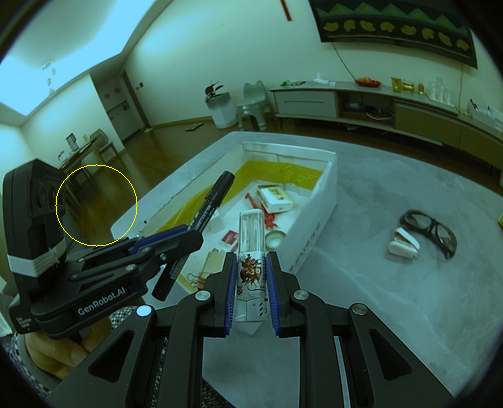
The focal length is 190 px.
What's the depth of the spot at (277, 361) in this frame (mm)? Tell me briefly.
Roughly 204mm from the viewpoint.
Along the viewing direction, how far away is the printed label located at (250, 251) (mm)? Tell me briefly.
126mm, roughly.
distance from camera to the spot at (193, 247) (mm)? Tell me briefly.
Roughly 148mm from the viewpoint.
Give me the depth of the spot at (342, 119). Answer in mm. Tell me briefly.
I'd estimate 1353mm.
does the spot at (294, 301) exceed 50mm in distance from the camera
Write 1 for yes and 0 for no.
1
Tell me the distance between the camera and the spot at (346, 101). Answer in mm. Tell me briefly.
1376mm.
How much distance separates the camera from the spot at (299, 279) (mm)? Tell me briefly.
Its depth is about 289mm.
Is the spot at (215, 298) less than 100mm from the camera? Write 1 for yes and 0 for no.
1
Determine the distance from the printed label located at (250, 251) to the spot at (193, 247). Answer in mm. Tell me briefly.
Estimated: 51mm.
